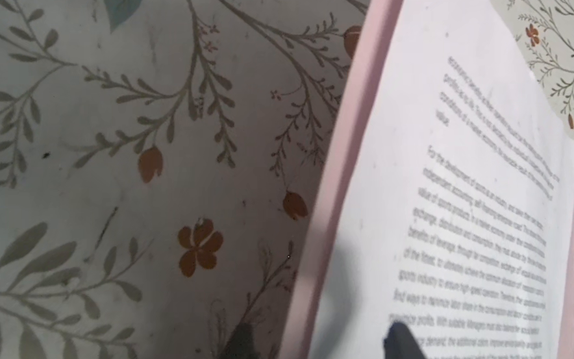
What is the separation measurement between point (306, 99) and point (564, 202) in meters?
0.176

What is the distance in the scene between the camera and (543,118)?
224mm

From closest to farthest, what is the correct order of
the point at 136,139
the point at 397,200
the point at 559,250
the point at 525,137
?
the point at 397,200 < the point at 136,139 < the point at 525,137 < the point at 559,250

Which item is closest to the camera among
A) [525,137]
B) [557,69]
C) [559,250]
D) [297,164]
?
[297,164]

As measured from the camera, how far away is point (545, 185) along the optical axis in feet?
0.741

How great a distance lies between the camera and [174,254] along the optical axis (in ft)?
0.504

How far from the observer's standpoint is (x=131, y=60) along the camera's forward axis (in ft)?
0.476

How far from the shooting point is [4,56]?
128mm

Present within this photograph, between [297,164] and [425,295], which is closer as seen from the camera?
[425,295]

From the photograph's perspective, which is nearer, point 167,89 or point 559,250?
point 167,89

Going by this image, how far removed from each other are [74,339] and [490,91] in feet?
0.540

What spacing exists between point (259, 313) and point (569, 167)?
0.693 ft

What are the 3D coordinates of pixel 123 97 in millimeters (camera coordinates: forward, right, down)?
(144, -52, -26)

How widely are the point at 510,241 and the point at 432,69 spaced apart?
3.74 inches

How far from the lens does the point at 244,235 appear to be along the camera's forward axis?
0.544 feet

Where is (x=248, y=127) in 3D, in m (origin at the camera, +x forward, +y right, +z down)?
(0.166, -0.014, -0.019)

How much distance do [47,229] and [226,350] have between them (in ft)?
0.243

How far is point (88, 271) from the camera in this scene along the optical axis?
0.141 m

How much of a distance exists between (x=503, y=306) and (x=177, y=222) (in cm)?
13.7

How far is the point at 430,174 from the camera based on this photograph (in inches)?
5.47

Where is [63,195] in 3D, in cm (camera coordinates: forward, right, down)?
(13.7, -6.5, 0.3)

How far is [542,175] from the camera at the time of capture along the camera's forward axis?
0.734ft

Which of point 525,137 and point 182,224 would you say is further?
point 525,137
